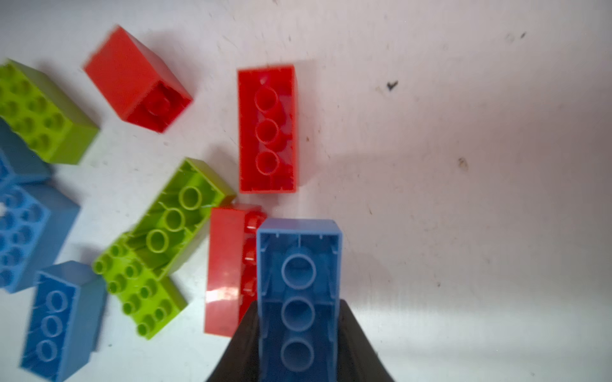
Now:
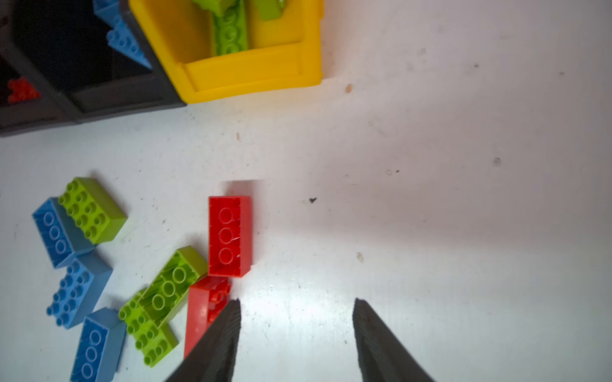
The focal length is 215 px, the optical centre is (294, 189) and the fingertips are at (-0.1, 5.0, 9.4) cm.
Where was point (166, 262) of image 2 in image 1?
[168, 180]
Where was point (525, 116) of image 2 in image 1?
out of view
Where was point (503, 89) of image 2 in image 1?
out of view
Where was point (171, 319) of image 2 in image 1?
[176, 269]
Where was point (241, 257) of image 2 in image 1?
[292, 163]
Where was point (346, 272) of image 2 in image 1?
[441, 188]
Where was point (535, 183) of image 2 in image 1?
out of view
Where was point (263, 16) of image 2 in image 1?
out of view
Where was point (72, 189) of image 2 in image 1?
[6, 77]
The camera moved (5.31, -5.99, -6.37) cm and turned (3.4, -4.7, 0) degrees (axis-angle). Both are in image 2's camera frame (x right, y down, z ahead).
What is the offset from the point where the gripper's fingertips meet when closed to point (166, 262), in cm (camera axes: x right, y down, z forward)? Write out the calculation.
Match in image 1: (168, 180)
Lens distortion: small, but non-square pixels can throw off triangulation
Depth by eye: about 22.1 cm
Right of the camera: about -13.1 cm
Down from the camera: about 7.0 cm
From the fingertips = (right, down, depth) - fingertips = (-13.1, 7.0, 22.1) - (-0.1, 5.0, 9.4) = (-13.0, 2.0, 12.7) cm
Between the fingers? no
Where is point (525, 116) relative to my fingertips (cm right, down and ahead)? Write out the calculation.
Match in image 1: out of view, so can't triangulate
Depth by eye: about 16.1 cm
Right of the camera: about 17.4 cm
Down from the camera: about -5.2 cm
From the fingertips = (right, down, depth) - fingertips = (17.4, -5.2, 16.1) - (-0.1, 5.0, 9.4) = (17.5, -10.2, 6.7) cm
Between the fingers? no
